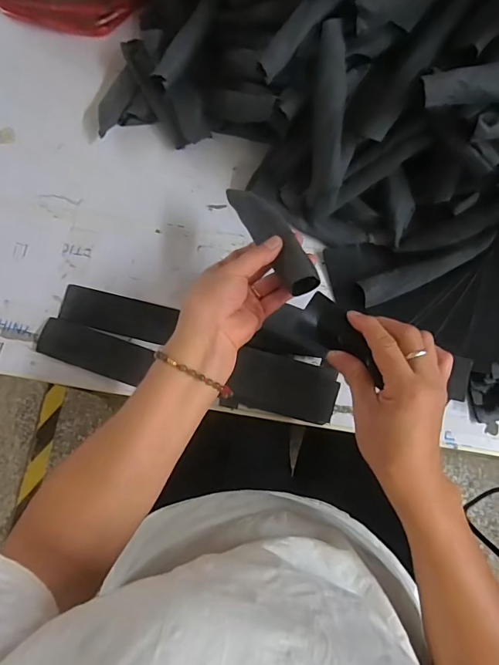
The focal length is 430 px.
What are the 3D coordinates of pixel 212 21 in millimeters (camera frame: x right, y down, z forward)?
(-44, -372, 517)

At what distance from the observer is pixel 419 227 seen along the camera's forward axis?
481 mm

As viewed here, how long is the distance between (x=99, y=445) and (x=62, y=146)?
408 mm

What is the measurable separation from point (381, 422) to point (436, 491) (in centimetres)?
6.5

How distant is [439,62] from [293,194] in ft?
0.610

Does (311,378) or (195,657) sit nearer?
(195,657)

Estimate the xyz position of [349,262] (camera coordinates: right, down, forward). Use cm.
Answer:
(11.8, -8.3, 51.0)

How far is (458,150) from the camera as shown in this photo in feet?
1.395

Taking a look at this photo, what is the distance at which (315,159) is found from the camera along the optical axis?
463mm

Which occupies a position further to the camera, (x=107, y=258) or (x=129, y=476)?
(x=107, y=258)

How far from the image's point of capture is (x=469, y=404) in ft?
1.561

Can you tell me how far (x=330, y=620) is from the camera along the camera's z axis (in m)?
0.254

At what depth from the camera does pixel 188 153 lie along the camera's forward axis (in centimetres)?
55.3

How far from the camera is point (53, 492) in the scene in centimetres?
33.6

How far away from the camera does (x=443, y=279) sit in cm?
48.1

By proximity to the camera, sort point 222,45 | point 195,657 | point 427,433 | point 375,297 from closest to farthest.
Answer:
1. point 195,657
2. point 427,433
3. point 375,297
4. point 222,45

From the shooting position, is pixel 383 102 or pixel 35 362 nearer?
pixel 383 102

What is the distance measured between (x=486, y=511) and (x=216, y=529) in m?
1.051

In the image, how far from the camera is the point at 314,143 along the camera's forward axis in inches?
17.84

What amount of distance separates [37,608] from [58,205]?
0.441 metres

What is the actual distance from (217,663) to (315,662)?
5.1 centimetres

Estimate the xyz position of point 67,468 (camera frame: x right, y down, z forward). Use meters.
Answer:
(-0.145, 0.109, 0.344)

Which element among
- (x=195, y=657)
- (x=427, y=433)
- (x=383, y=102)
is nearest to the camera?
(x=195, y=657)
